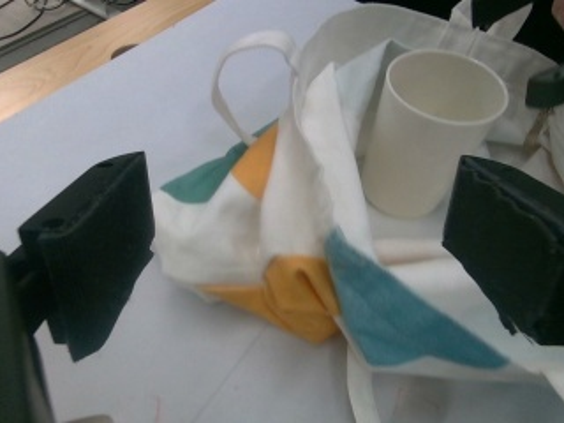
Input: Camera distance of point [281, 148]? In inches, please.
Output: 9
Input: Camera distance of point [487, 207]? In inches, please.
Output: 3
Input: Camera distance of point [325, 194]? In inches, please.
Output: 7
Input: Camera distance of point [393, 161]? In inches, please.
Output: 10
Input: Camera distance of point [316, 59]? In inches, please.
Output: 11
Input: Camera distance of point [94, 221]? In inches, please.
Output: 3
